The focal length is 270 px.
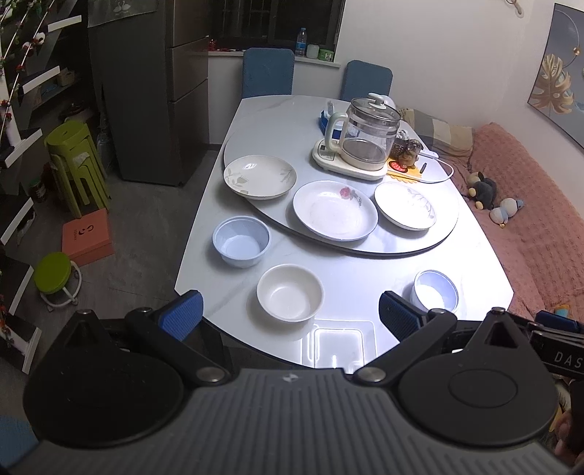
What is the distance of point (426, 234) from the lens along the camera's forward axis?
26.54 inches

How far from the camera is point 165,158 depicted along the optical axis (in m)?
1.715

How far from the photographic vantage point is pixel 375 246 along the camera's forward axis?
0.621 m

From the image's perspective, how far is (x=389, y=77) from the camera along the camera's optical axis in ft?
5.720

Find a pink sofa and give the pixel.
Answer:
(529, 205)

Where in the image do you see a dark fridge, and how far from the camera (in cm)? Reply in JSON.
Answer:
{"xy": [146, 91], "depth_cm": 135.8}

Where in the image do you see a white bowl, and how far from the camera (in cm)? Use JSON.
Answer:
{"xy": [290, 297], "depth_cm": 51.8}

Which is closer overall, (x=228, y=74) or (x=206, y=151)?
(x=228, y=74)

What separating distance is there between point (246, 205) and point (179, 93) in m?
1.227

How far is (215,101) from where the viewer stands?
195.9 centimetres

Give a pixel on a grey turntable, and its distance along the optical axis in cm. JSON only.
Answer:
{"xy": [277, 124], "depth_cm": 102.9}

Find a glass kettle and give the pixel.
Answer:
[367, 137]

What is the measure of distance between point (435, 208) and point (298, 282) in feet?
1.706

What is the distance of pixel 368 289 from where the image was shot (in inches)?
21.96

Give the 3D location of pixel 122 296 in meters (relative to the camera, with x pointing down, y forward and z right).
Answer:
(0.358, 1.255, -0.913)

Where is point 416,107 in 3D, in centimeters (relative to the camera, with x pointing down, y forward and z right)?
(-100.4, 192.7, 102.9)

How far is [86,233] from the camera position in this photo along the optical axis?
4.412ft

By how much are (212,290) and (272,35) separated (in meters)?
1.943

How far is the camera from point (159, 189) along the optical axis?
1871 millimetres

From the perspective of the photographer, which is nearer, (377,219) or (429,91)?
(377,219)

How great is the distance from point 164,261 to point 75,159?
0.839 m

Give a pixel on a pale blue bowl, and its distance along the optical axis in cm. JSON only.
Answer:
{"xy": [242, 241], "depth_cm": 61.2}

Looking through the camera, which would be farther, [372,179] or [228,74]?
[228,74]
